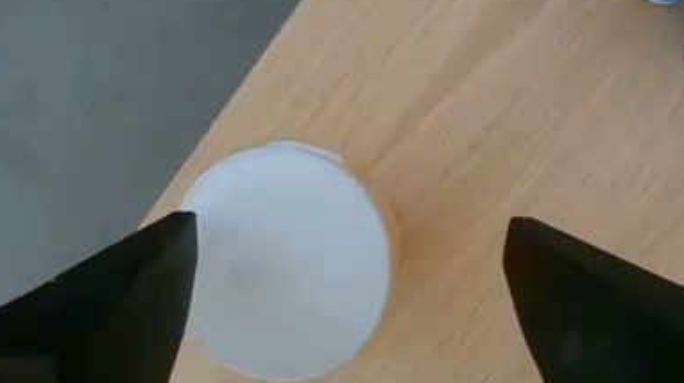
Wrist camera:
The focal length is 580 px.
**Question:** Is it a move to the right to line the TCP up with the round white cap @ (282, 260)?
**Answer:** No

